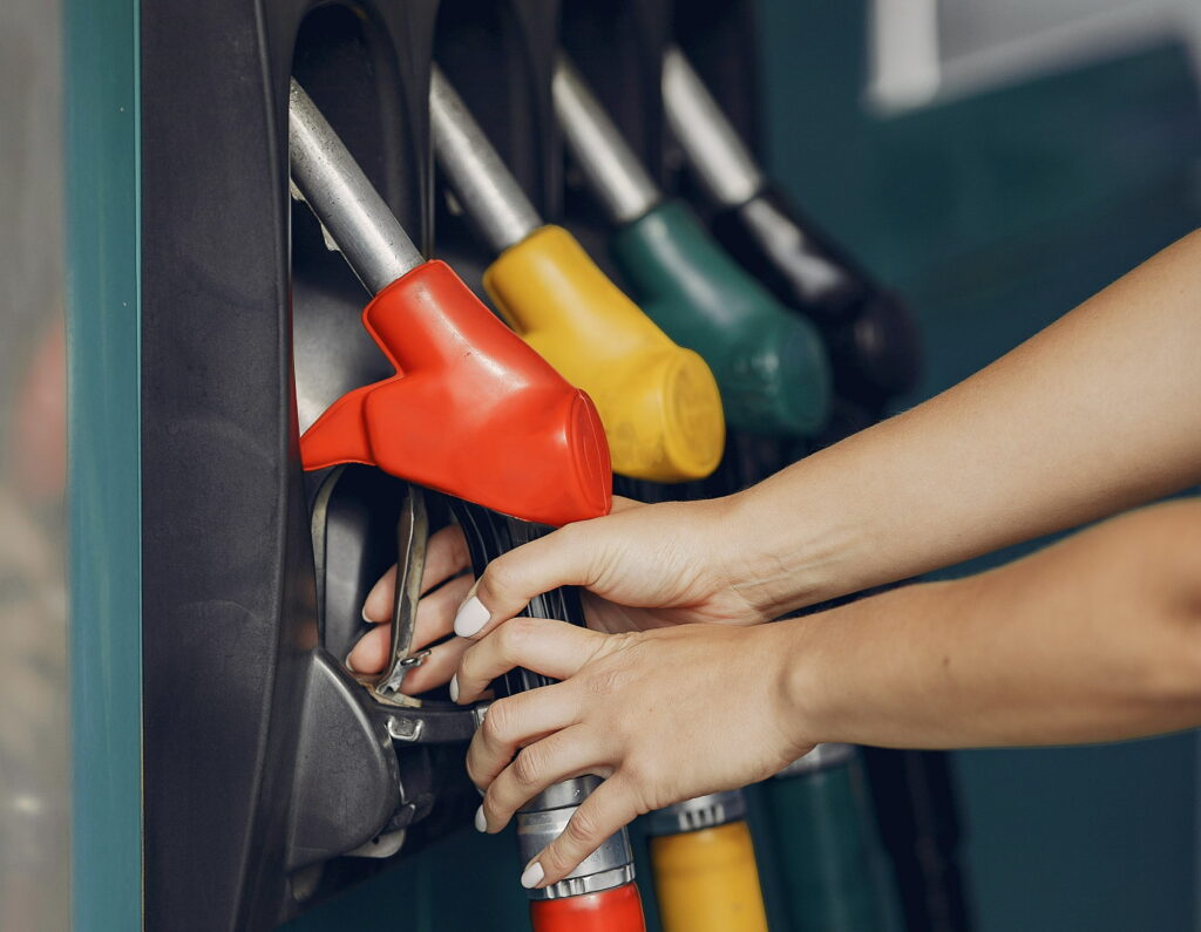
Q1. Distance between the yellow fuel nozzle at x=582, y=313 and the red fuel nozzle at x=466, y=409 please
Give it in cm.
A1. It's about 12.2 cm.

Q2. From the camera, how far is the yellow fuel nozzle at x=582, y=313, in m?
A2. 0.878 m, roughly.

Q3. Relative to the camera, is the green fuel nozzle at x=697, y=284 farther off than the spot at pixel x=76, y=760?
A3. yes

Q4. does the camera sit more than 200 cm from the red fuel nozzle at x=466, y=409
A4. no

